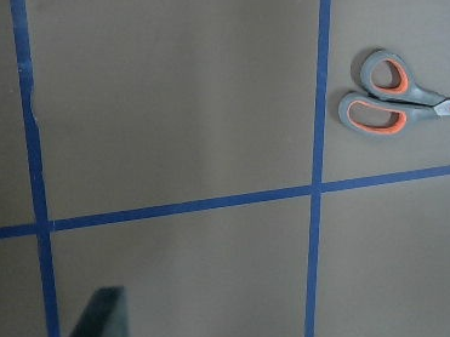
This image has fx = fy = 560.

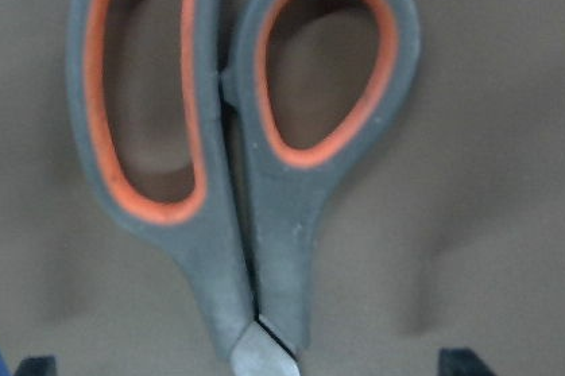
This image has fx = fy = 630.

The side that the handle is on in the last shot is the left.
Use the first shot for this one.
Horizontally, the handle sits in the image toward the right.
